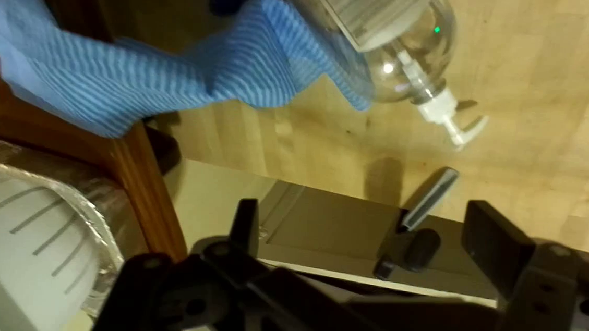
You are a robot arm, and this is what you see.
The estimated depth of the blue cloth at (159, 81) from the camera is 27.5 cm.
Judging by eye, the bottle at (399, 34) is 28.6 cm from the camera.
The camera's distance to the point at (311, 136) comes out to 47.0 cm.
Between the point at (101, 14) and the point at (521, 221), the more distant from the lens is the point at (521, 221).
